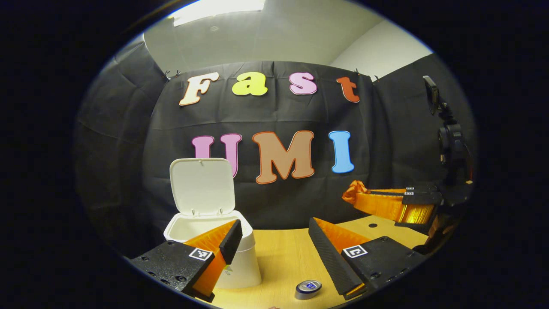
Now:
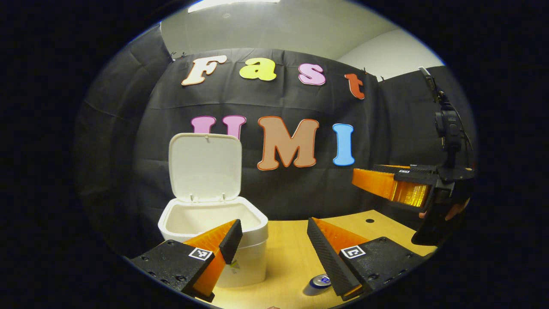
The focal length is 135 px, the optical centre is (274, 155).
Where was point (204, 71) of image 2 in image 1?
[198, 90]
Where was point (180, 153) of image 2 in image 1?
[179, 176]
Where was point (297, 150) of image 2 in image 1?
[293, 163]
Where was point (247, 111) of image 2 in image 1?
[242, 128]
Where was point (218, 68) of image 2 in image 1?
[211, 86]
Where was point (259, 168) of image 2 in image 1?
[258, 182]
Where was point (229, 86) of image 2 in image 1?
[223, 104]
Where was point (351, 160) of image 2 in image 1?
[351, 167]
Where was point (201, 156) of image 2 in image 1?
[197, 177]
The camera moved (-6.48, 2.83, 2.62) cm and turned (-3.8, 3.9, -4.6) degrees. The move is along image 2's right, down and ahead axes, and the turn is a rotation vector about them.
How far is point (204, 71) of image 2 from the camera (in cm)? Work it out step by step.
Match in image 1: (198, 90)
Lens distortion: too large to triangulate
Depth by eye ≈ 63.1 cm
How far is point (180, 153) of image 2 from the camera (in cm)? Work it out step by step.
Match in image 1: (179, 176)
Lens distortion: too large to triangulate
Depth by eye ≈ 26.7 cm
